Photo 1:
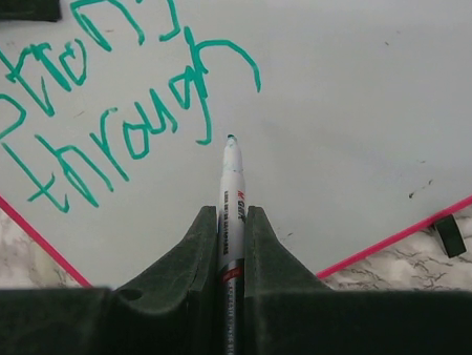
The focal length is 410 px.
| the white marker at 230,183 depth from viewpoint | 0.15m |
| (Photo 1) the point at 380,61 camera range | 0.25m |
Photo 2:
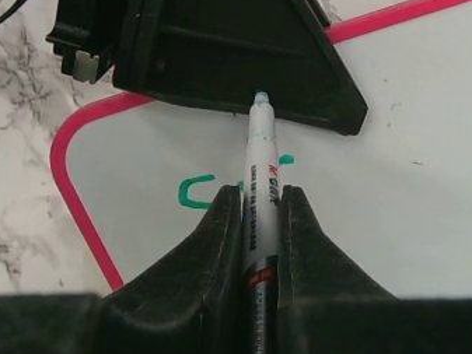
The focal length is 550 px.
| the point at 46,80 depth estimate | 0.47m |
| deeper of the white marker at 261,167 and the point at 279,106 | the point at 279,106 |
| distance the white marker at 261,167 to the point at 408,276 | 0.11m |
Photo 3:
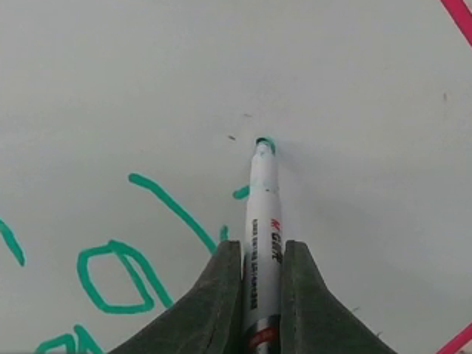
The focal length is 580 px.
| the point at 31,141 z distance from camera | 0.18m |
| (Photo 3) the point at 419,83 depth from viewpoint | 0.19m |
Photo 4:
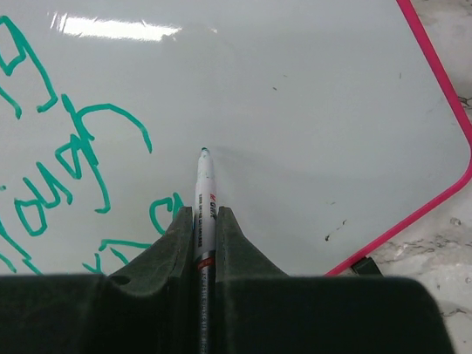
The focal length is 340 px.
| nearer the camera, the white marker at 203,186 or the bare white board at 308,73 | the white marker |
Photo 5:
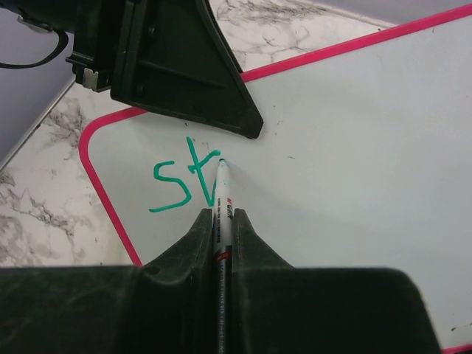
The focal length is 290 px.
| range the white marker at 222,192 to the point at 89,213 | 0.32m |
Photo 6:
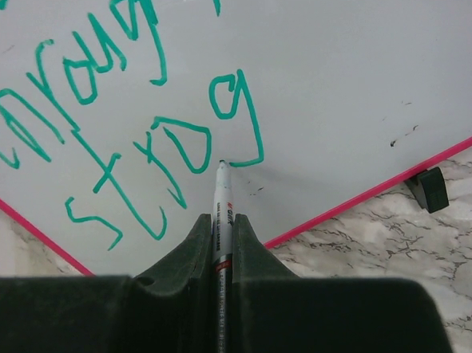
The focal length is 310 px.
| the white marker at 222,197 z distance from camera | 0.15m |
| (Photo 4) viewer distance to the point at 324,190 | 0.22m |
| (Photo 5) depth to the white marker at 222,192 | 0.15m |
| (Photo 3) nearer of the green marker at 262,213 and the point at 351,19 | the green marker at 262,213 |
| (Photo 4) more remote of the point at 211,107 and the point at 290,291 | the point at 211,107 |
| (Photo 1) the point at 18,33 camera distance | 0.23m |
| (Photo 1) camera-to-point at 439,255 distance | 0.30m |
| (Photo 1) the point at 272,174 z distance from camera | 0.28m |
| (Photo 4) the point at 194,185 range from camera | 0.20m |
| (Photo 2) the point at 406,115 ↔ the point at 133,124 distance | 0.10m |
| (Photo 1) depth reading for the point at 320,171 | 0.28m |
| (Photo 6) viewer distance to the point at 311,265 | 0.24m |
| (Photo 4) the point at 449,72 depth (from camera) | 0.27m |
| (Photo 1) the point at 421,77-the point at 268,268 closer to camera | the point at 268,268 |
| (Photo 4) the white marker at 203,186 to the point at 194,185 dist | 0.05m |
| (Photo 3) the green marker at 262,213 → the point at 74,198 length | 0.07m |
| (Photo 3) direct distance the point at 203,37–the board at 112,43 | 0.03m |
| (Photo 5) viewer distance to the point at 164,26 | 0.15m |
